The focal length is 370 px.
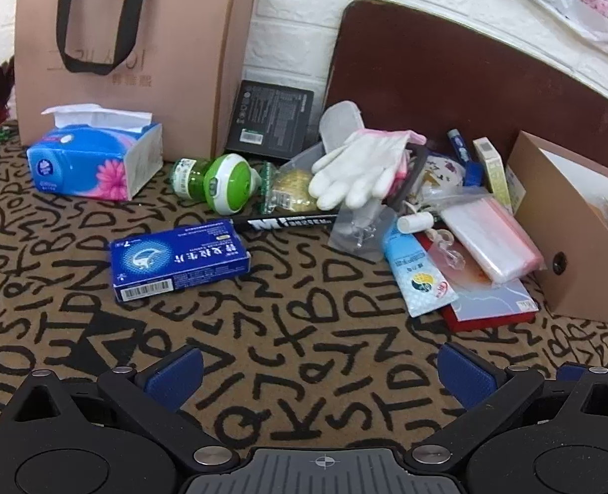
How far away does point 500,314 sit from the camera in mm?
302

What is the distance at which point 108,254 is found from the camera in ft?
0.972

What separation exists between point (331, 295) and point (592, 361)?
0.935ft

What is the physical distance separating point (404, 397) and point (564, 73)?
0.524m

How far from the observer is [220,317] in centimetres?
27.0

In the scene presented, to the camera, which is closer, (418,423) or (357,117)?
(418,423)

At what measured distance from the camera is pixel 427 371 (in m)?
0.259

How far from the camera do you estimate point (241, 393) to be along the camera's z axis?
0.224 meters

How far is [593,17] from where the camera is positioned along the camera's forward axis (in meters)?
0.348

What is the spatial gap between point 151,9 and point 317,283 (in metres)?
0.353

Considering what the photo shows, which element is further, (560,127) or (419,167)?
(560,127)

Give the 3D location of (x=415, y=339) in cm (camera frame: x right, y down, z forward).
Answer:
(9.0, 7.5, 28.5)

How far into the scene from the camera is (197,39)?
351 mm

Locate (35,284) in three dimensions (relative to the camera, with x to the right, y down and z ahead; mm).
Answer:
(-225, 29, 249)

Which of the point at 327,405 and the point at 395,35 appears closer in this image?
the point at 327,405

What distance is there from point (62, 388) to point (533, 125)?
0.614 m

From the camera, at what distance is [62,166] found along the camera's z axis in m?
0.329
